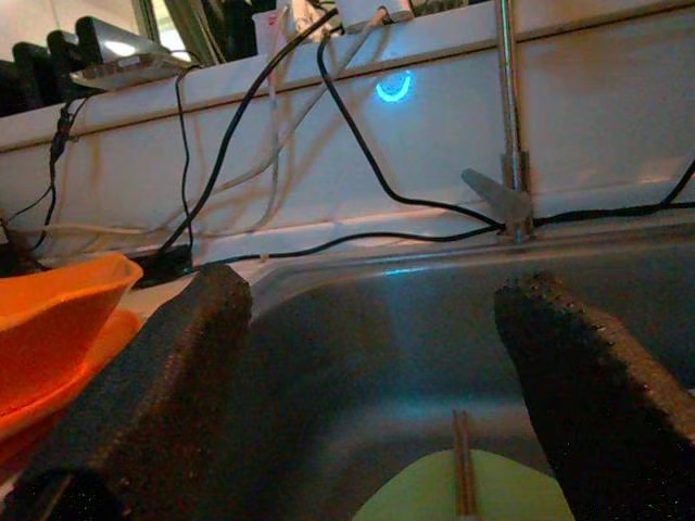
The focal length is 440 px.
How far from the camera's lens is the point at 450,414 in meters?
0.435

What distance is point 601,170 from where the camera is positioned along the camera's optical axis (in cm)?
47.3

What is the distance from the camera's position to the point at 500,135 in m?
0.466

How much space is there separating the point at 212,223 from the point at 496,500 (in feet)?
1.461

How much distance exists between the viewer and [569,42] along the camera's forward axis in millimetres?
433

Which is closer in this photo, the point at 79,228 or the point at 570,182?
the point at 570,182

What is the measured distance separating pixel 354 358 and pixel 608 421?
390 mm

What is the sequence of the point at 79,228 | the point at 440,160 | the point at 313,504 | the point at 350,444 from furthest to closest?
the point at 79,228 → the point at 440,160 → the point at 350,444 → the point at 313,504

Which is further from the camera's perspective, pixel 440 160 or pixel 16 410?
pixel 440 160

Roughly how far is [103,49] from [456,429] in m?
0.632

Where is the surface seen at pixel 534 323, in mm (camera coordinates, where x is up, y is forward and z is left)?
(-14, 86, -37)

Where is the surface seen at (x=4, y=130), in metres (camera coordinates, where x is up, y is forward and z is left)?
(0.163, 0.575, 0.455)

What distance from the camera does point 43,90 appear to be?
0.615 m

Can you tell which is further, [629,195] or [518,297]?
[629,195]

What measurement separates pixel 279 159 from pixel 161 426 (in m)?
0.490

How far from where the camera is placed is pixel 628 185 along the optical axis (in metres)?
0.469

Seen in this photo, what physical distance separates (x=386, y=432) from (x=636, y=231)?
313 mm

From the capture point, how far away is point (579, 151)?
1.545ft

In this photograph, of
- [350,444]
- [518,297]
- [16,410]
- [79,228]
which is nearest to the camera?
[518,297]

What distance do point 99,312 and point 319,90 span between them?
30.6 cm

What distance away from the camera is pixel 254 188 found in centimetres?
54.6

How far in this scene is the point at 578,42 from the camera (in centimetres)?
43.1

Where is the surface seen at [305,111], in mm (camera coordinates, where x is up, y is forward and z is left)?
(150, 457, 44)
